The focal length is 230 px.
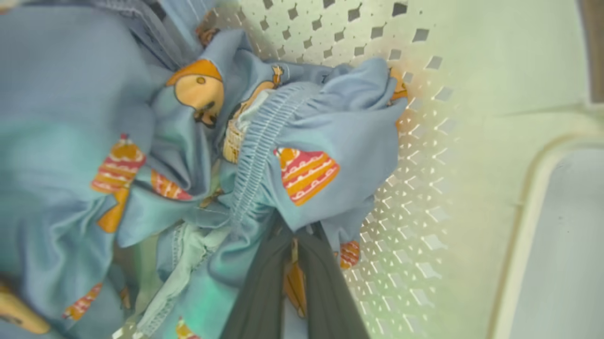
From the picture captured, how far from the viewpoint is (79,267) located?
89mm

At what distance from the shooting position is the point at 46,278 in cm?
7.8

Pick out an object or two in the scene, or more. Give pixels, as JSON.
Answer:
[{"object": "clothes", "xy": [331, 131]}, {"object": "perforated basket wall", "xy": [415, 156]}]

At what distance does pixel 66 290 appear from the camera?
87 millimetres
